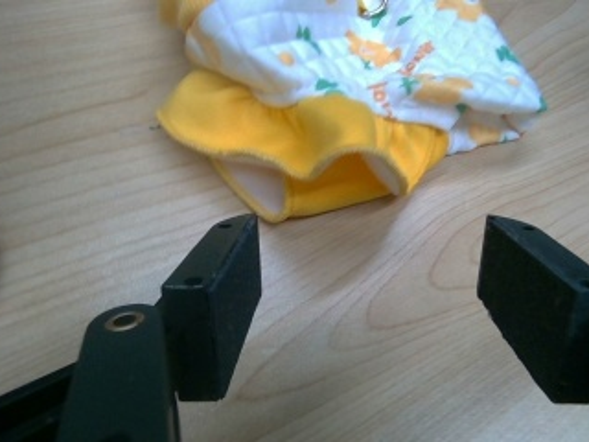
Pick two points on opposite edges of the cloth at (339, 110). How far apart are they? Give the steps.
Physical size ≈ 15.7 cm
Opposite edges: (159, 110), (540, 110)
Size in the image = 540 - 159 = 381 px
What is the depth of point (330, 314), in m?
0.133
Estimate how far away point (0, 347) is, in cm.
10.9
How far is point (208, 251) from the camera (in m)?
0.082
